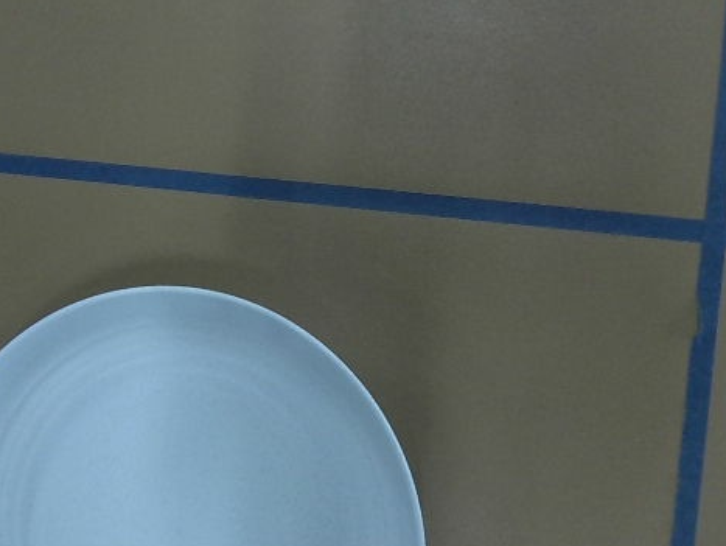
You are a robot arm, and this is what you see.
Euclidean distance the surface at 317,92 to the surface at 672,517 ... 0.249 m
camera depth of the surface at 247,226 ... 0.341 m
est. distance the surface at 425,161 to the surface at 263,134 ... 0.078 m
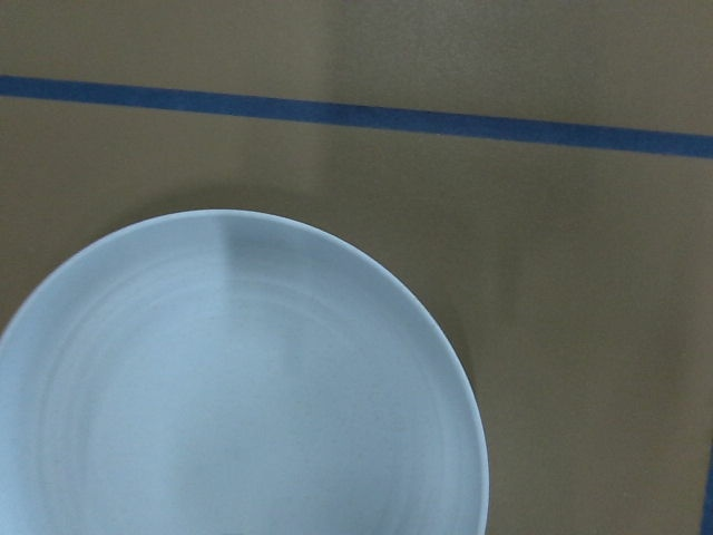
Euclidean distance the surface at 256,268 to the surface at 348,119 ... 0.072 m
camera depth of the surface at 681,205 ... 0.206 m
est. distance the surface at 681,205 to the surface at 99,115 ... 0.244 m
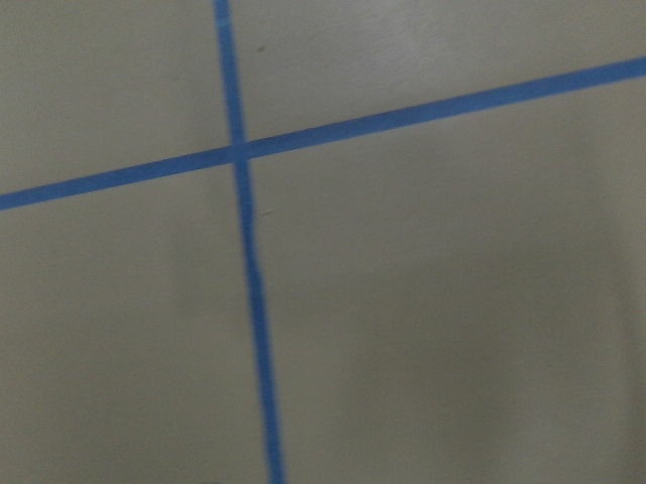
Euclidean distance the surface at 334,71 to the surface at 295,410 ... 0.196 m
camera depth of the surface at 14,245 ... 0.291 m
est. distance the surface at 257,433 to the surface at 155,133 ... 0.188 m
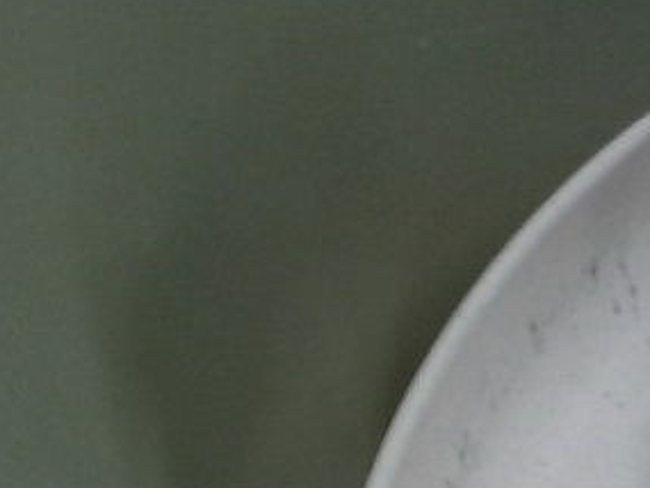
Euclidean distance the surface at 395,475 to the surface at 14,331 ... 0.063 m
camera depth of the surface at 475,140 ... 0.174 m
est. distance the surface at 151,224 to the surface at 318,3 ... 0.043 m
